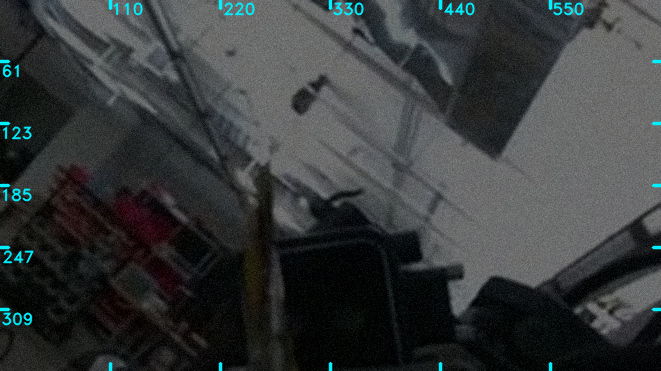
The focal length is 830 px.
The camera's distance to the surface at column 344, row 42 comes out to 4.61 metres.
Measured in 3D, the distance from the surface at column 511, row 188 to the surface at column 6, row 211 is 2.79 metres.
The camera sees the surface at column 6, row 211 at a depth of 4.54 metres.
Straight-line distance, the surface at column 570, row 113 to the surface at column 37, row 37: 2.90 metres.
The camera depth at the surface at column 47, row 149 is 4.66 metres.
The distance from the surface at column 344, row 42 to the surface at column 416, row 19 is 0.52 metres.
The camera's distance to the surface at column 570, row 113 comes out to 4.01 metres.
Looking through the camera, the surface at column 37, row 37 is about 4.69 metres away.
